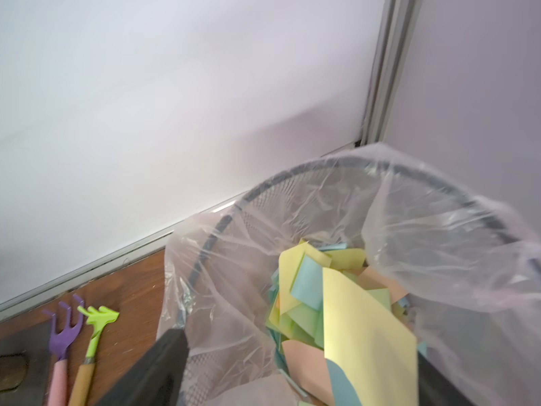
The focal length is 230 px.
### Range to the spot at pixel (464,13)?
Roughly 24.0 centimeters from the viewpoint.

### is the spot at pixel (76,274) more distant from the lens than the spot at pixel (90,105)
Yes

### Please tell me the depth of the spot at pixel (38,100) as seen from the camera.
It's about 24.6 centimeters away.

